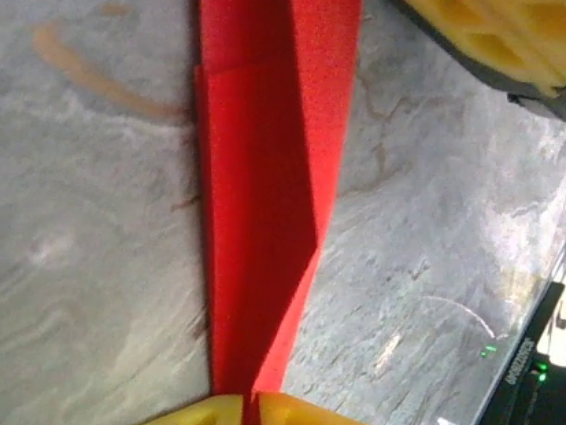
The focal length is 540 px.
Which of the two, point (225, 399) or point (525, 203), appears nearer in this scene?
point (225, 399)

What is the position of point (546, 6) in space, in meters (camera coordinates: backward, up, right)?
(-0.077, 0.028, 0.036)

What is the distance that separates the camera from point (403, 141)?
0.14 metres

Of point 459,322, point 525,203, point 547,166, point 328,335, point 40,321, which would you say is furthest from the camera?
point 547,166

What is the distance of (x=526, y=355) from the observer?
35.5 centimetres

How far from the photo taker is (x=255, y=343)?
3.61 inches

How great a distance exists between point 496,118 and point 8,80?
179 millimetres

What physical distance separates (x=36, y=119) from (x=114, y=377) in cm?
3.7

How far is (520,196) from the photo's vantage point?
10.20 inches

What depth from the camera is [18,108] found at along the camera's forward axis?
5.3 cm

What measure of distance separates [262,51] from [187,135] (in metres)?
0.02

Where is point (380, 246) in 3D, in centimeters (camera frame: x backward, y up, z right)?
(-13.8, -0.9, 2.4)

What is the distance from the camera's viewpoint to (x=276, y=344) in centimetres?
9.6

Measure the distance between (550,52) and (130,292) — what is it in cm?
7.2

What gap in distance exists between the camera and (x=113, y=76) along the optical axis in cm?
6.2

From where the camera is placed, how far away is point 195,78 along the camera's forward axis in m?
0.07

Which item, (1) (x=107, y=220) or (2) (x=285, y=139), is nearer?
(1) (x=107, y=220)

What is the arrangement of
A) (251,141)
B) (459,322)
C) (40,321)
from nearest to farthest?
(40,321), (251,141), (459,322)

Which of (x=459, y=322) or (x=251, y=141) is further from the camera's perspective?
(x=459, y=322)

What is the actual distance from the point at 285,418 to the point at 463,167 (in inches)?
4.85

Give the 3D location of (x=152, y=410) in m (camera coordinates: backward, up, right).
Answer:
(-0.080, -0.030, -0.020)

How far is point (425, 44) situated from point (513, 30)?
0.154 feet

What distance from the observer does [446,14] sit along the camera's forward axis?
9.7 cm
